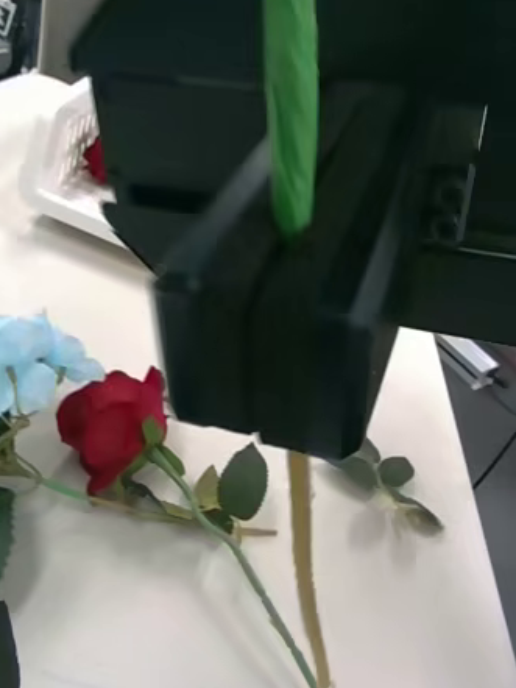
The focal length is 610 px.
Which would the camera see as farther away: the point at (67, 415) or the point at (452, 573)?
the point at (452, 573)
Would you say the point at (434, 319) sits under 0.05 m away from the camera?
no
quick check: the point at (172, 514) or the point at (515, 64) closer to cam?
the point at (515, 64)
How far back from the lens is the point at (465, 651)? I need it in meters.
0.454 m
What is the Euclidean distance between the point at (434, 319) and the point at (465, 651)? I need it in meters.
0.424 m
